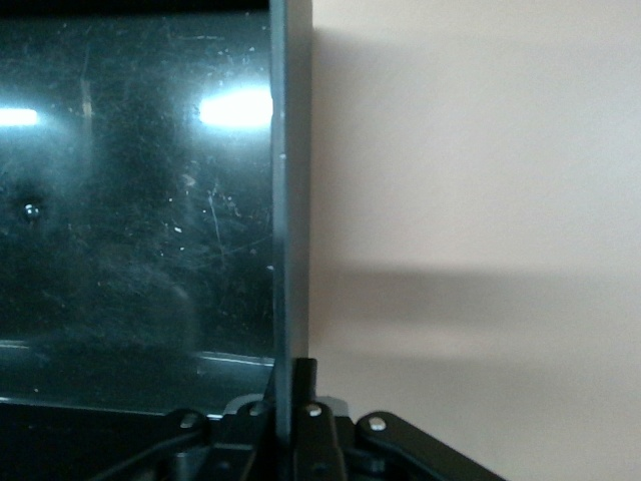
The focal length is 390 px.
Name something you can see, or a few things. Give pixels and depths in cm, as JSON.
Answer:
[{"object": "thin wall", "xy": [286, 199], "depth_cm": 10.2}]

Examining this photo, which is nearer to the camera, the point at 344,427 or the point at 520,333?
the point at 344,427

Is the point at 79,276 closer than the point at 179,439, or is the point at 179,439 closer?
the point at 179,439

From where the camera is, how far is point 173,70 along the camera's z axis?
18.4 centimetres

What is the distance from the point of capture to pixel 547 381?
0.755ft

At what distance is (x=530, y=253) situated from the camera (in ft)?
0.737

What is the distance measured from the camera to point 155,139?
0.626 feet

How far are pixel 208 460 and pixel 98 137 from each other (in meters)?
0.169

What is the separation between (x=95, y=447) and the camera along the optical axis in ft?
0.615

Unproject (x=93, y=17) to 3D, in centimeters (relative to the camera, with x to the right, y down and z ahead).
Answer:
(-10.9, -10.7, 18.2)

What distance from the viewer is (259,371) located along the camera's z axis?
211 millimetres

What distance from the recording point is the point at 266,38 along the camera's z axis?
178mm

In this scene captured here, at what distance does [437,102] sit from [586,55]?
8.5 cm

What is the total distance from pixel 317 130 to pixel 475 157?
92 mm

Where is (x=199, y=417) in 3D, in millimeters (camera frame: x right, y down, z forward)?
(-36, 52, 114)

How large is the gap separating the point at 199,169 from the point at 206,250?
0.041 metres

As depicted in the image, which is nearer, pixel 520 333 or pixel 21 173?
pixel 21 173

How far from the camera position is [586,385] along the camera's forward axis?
229 millimetres
